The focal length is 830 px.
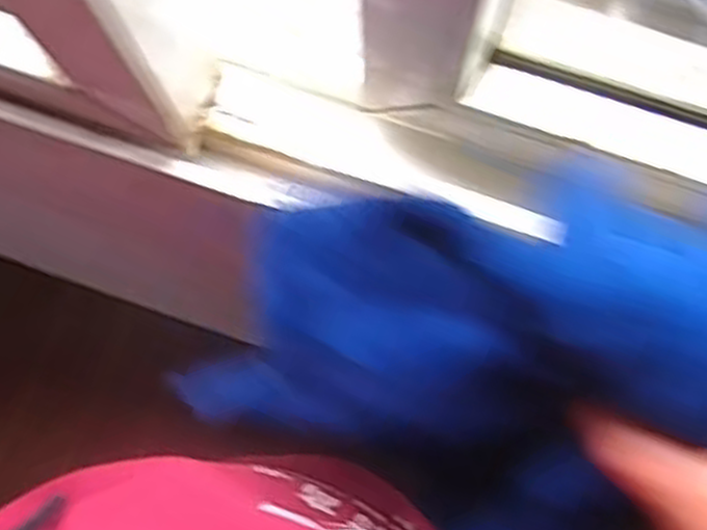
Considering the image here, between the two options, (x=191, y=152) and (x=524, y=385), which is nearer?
(x=524, y=385)

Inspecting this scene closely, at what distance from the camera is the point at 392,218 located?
0.841 ft

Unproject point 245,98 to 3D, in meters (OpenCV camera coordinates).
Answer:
(-0.050, -0.078, 0.380)

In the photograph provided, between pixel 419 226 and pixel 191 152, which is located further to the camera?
pixel 191 152

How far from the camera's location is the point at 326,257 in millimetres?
275

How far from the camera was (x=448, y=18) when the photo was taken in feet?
0.878

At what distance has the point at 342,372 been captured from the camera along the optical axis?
0.275m

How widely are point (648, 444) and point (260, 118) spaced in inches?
8.93

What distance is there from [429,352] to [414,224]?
3.9cm

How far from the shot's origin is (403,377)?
0.859ft

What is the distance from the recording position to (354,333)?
0.271 metres

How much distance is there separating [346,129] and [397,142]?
0.025 meters

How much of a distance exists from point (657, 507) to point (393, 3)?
174 millimetres

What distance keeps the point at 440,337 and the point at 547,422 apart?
0.040 meters

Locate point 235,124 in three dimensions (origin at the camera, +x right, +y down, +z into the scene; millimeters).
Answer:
(-53, -64, 369)

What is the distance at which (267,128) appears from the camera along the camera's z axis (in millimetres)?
373

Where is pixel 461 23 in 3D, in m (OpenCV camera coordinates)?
(0.036, -0.080, 0.268)

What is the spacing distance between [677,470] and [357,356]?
103 mm

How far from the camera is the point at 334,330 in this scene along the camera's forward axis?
27.6 centimetres

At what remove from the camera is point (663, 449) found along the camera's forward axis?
0.709 feet
